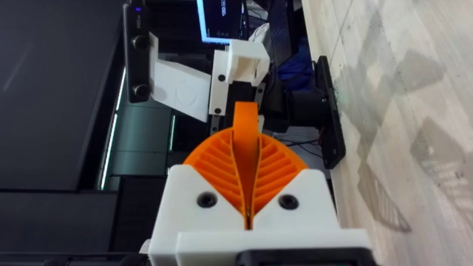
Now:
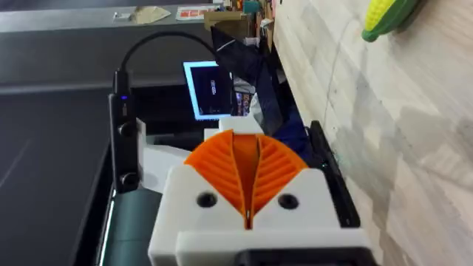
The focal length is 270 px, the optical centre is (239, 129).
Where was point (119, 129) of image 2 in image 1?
[133, 41]
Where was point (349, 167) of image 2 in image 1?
[346, 103]
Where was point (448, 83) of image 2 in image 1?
[455, 31]
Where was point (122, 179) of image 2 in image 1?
[134, 89]
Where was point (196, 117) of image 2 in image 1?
[203, 39]
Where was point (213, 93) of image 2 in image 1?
[223, 14]
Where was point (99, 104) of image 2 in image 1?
[101, 13]
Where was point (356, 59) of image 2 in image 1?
out of view
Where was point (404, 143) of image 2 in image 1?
[400, 86]
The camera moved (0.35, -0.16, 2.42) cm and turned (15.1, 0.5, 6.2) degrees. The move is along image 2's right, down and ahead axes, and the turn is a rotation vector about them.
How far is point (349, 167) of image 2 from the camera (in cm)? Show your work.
Same point in image 1: (346, 103)
Lens distortion: small
Corrected for the turn = (346, 103) rotated by (-15.1, -0.5, -6.2) degrees = (344, 163)
Parallax in x = 344 − 349 = -5 px, too small to triangulate
Depth by eye ≈ 37.9 cm
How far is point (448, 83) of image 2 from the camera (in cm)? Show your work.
Same point in image 1: (455, 31)
Lens distortion: small
Corrected for the turn = (455, 31) rotated by (-15.1, -0.5, -6.2) degrees = (430, 86)
Parallax in x = 430 − 448 = -18 px
Pixels from centre = 430 − 239 = 191 px
Depth = (focal length × move right − pixels from centre × move ahead) ÷ parallax = (270 × 0.35 − 191 × 2.42) ÷ (-18) = (94.5 − 462.22) ÷ (-18) = -367.72 ÷ (-18) = 20.4 cm
